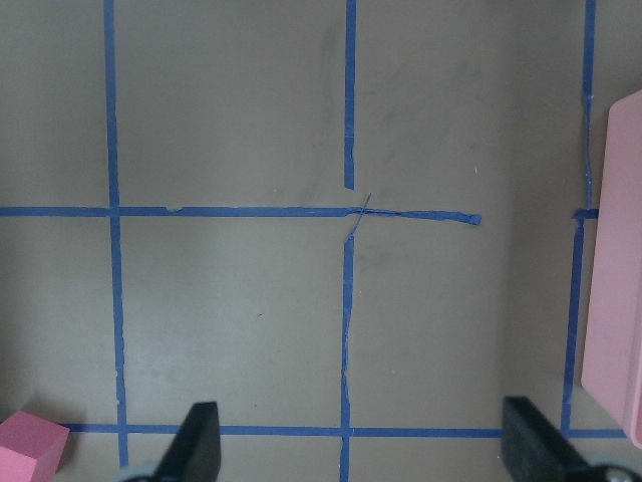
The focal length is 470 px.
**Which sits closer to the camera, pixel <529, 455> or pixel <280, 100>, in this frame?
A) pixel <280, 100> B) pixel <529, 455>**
B) pixel <529, 455>

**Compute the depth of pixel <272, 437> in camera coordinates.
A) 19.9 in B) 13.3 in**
A) 19.9 in

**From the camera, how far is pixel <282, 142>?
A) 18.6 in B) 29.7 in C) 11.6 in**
A) 18.6 in

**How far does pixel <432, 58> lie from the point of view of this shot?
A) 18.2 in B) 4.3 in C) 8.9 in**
A) 18.2 in

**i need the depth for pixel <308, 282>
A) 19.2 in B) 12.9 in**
A) 19.2 in

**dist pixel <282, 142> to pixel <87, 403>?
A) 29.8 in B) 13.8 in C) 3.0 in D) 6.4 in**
B) 13.8 in

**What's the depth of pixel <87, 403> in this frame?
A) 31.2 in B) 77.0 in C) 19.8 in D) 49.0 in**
C) 19.8 in

